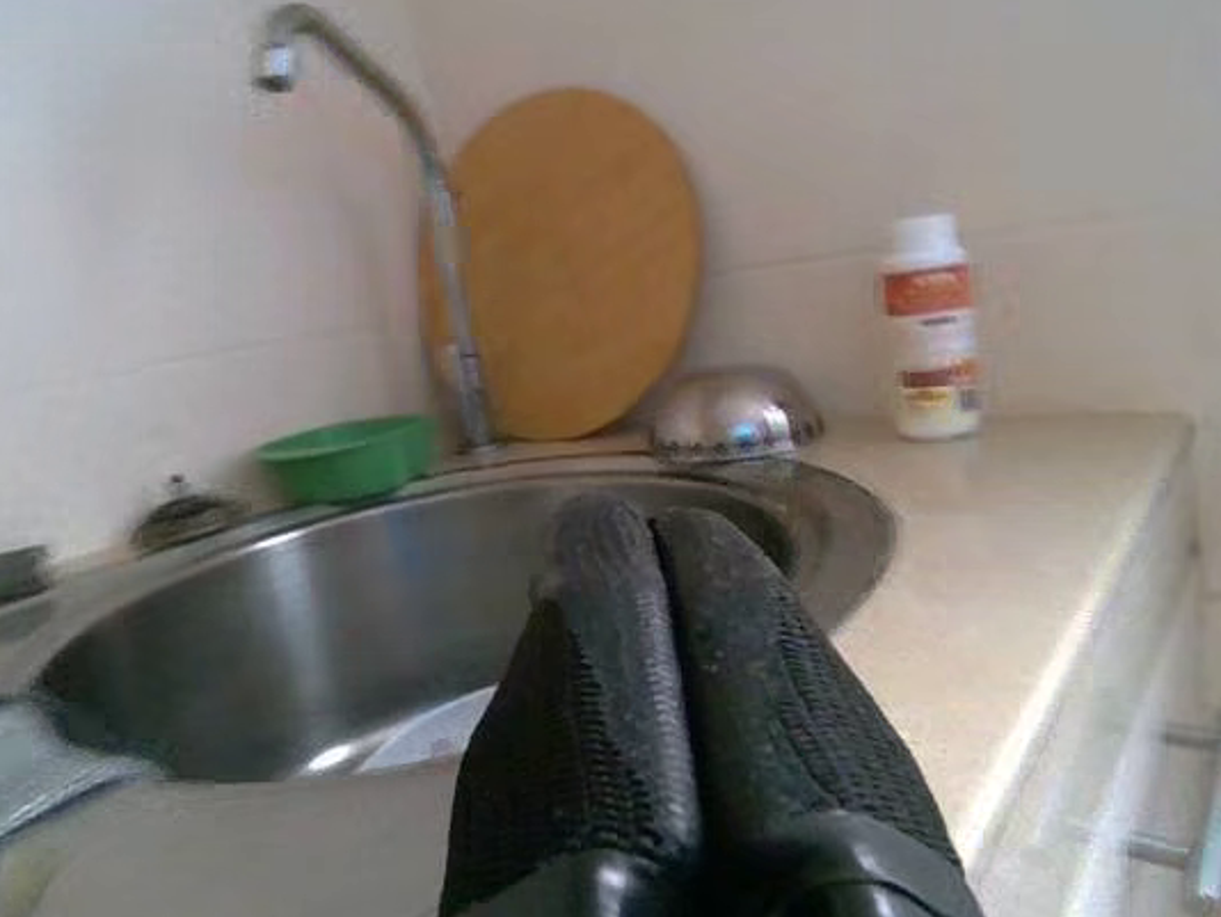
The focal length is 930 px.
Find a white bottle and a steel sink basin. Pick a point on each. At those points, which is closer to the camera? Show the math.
White bottle: at (924, 273), depth ≈ 53.8 cm
Steel sink basin: at (330, 646), depth ≈ 59.5 cm
Comparison: 53.8 < 59.5
Answer: white bottle
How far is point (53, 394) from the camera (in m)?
0.591
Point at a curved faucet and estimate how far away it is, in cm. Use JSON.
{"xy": [293, 21], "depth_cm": 55.8}
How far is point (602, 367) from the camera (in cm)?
73.3
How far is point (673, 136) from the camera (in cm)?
71.4
